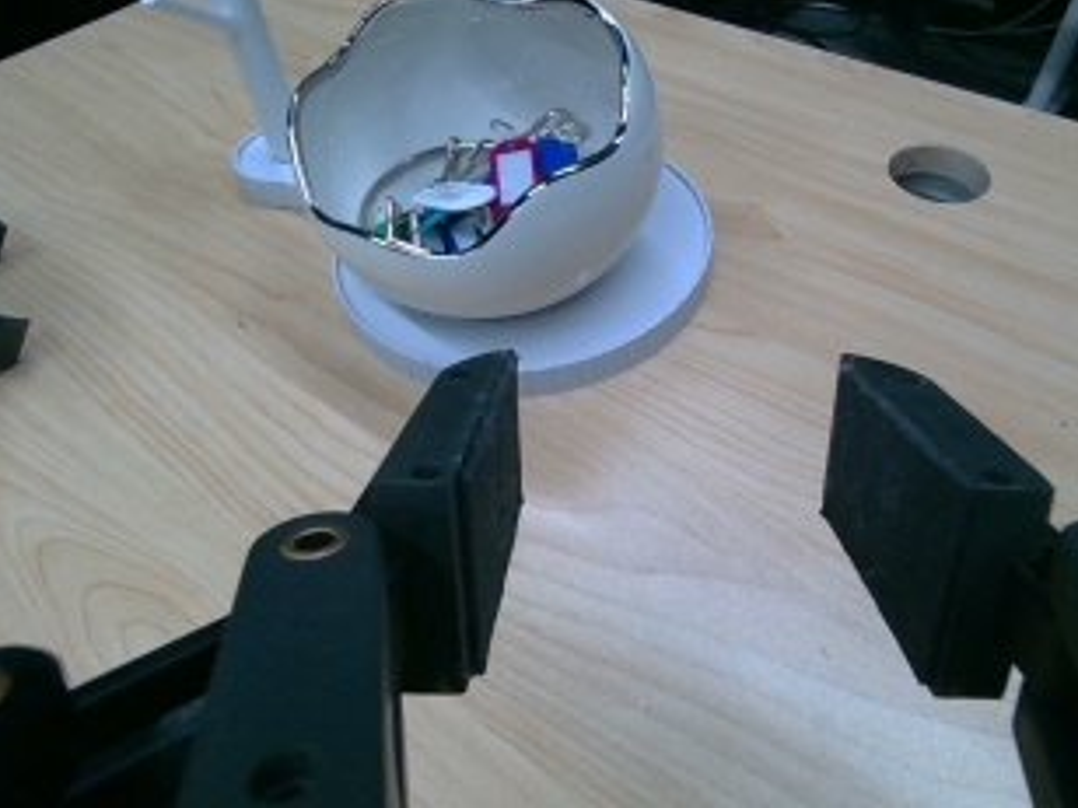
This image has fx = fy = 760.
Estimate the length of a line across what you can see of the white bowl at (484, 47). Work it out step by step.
Actual size ≈ 12.7 cm
Opposite edges: (356, 271), (611, 17)
Size in pixels = sqrt((611 - 356)^2 + (271 - 17)^2) = 360 px
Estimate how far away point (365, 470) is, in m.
0.280
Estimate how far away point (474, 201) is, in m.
0.298
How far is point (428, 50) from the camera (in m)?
0.313
